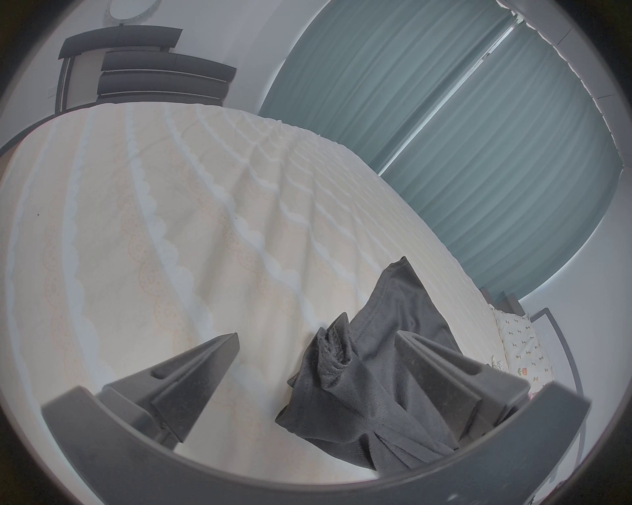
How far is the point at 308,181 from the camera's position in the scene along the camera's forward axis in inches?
12.24

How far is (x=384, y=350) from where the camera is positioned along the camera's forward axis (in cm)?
15.5

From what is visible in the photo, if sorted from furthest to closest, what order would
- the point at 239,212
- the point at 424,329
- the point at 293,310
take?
the point at 424,329
the point at 239,212
the point at 293,310

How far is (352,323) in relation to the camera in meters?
0.158

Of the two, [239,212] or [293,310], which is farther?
[239,212]

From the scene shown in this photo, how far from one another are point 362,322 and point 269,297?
0.323 feet

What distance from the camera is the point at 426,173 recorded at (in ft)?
3.666

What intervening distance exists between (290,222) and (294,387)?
0.167m

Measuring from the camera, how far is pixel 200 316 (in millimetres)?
95

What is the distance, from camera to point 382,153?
1208 mm

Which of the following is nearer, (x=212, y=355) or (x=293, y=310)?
(x=212, y=355)

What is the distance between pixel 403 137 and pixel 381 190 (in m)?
0.807

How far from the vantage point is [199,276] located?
0.110 m

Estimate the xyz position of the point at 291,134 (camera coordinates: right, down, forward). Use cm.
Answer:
(-7.7, -37.5, 47.8)

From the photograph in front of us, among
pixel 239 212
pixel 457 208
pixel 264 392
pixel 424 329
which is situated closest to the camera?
pixel 264 392

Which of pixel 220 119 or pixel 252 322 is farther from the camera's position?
pixel 220 119

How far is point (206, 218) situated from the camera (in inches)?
5.58

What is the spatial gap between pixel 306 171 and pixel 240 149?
0.468 ft

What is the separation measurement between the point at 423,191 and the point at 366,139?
0.635m

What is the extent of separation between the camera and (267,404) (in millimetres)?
82

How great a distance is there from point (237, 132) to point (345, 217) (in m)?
0.296

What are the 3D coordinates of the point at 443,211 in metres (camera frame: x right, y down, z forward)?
(1.028, -0.327, 1.153)

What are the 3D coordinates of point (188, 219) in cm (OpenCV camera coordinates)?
(-11.4, -2.9, 13.0)
